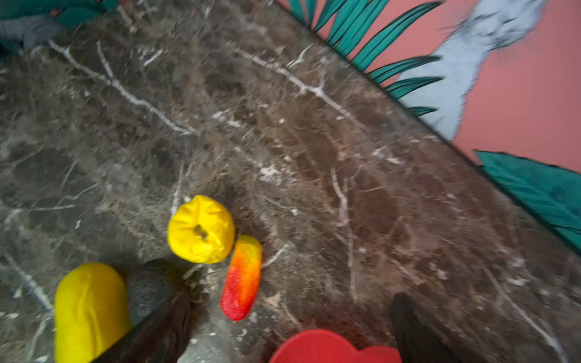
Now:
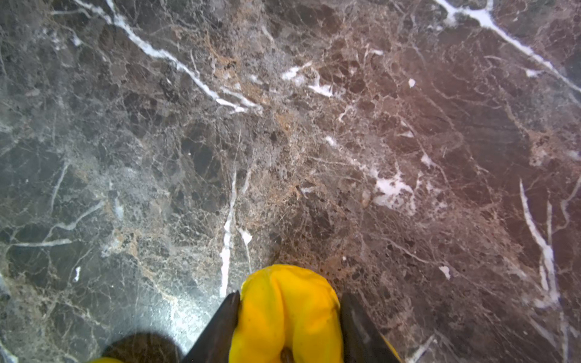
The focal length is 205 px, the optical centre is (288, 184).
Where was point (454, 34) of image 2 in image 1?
[304, 98]
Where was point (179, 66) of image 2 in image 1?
[151, 109]
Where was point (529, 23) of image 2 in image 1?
[339, 95]
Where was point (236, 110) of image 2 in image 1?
[184, 133]
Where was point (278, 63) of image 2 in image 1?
[210, 109]
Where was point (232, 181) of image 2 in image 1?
[180, 170]
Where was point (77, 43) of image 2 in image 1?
[86, 94]
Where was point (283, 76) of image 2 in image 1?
[213, 116]
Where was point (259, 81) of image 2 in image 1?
[199, 118]
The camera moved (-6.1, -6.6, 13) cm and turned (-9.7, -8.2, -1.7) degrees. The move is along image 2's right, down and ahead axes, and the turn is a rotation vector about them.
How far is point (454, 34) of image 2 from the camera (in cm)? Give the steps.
In image 1: (304, 98)
Lens distortion: small, but non-square pixels can throw off triangulation
Depth by eye ≈ 16.7 cm
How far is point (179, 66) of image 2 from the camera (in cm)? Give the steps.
In image 1: (151, 109)
Lens distortion: small, but non-square pixels can throw off triangulation
Depth by eye ≈ 16.9 cm
